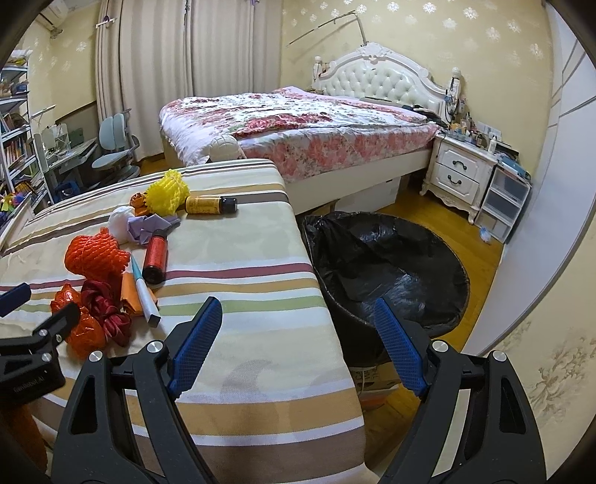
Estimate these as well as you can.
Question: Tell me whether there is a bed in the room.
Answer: Yes, there is.

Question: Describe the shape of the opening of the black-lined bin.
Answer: The opening of the bin is round.

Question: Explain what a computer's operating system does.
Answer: It manages the computer's hardware and lets other programs run on it.

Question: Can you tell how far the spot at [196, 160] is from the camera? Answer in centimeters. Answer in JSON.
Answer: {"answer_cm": 66}

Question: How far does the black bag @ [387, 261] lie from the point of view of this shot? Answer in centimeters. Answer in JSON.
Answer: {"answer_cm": 43}

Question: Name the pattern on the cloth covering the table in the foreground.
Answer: Multicoloured stripes

